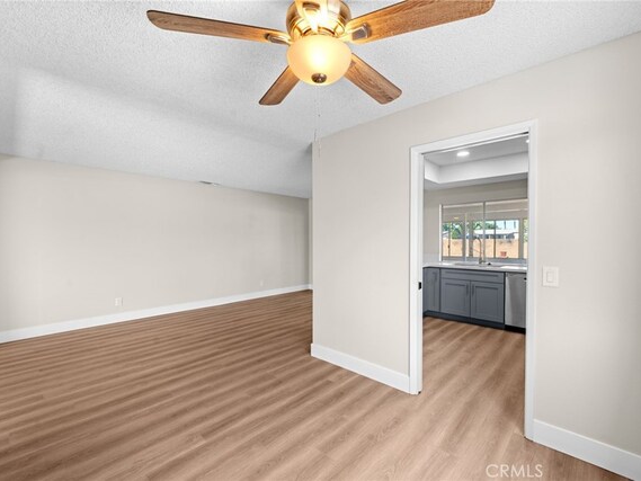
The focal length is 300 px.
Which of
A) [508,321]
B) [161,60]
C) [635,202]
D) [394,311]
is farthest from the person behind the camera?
[508,321]

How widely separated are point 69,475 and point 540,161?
340 centimetres

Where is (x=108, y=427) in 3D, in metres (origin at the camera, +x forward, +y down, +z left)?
(2.12, 1.32, 1.50)

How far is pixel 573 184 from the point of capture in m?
1.82

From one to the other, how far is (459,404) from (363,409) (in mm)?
772

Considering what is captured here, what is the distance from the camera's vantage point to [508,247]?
5.07 meters

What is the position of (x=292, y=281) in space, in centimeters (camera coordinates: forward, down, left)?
(761, 103, 71)

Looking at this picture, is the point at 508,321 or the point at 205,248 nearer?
the point at 508,321

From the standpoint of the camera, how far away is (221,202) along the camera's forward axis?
6111 mm

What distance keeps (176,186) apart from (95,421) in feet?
13.4

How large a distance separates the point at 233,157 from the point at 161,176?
5.33ft

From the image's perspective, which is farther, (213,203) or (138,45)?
(213,203)

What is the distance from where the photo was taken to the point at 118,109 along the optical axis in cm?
293

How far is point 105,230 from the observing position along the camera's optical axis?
4.65 m

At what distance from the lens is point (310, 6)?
119 cm

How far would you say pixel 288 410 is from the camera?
2.31 meters

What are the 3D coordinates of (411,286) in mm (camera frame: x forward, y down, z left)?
(2561, 397, -788)

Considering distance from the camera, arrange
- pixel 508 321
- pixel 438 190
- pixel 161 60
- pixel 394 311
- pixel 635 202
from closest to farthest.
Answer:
pixel 635 202 → pixel 161 60 → pixel 394 311 → pixel 508 321 → pixel 438 190

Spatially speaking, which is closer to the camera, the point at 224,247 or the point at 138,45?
the point at 138,45

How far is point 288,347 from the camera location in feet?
12.0

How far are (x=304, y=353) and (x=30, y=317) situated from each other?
12.4 feet

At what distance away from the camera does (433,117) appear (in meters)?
2.44

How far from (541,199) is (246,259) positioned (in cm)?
562
